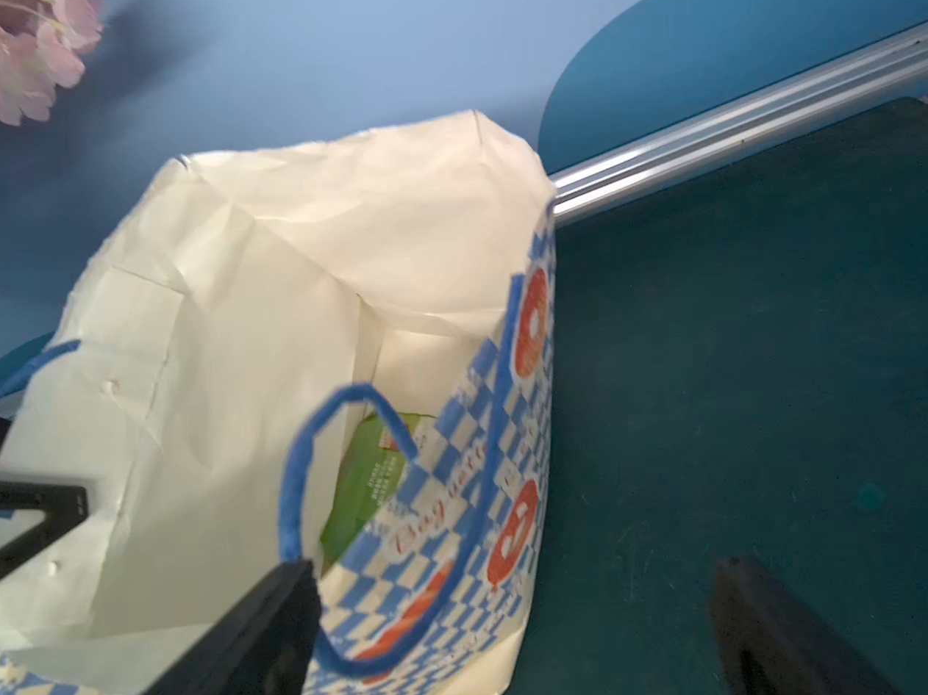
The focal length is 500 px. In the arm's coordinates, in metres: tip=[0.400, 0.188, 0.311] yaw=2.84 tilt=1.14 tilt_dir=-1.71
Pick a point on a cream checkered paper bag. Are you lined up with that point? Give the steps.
Cream checkered paper bag: pixel (310, 269)
Spot straight below the gripper: (653, 687)
Error right in the picture ≈ -0.177 m
Error up in the picture ≈ 0.214 m
Picture right, in the arm's axes = (cos(yaw), sin(yaw)) = (cos(2.84), sin(2.84)) = (-0.955, 0.297)
Picture up, in the arm's axes = (-sin(yaw), cos(yaw)) = (-0.297, -0.955)
Move = error right · picture right + error up · picture up = -0.177 · (-0.955, 0.297) + 0.214 · (-0.297, -0.955) = (0.105, -0.257) m
New position = tip + move = (0.400, 0.188) + (0.105, -0.257) = (0.505, -0.069) m
Distance to move = √(0.105² + (-0.257)²) = 0.278 m
Lined up (within 0.02 m)? 0.278 ≥ 0.02, so no
